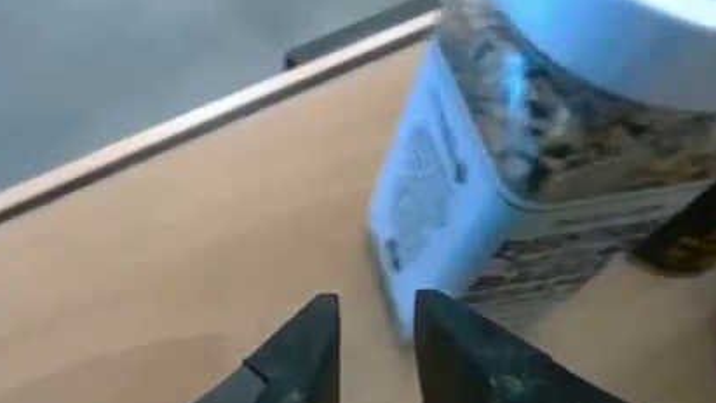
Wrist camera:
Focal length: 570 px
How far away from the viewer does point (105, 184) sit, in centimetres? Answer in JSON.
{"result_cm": 16.4}
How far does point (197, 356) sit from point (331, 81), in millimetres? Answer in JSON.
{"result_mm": 108}
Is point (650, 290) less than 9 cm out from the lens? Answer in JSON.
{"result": false}
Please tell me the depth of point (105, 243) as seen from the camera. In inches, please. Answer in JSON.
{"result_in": 6.1}
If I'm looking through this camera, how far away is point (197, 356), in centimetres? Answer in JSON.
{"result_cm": 14.2}
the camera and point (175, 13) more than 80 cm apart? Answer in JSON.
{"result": true}
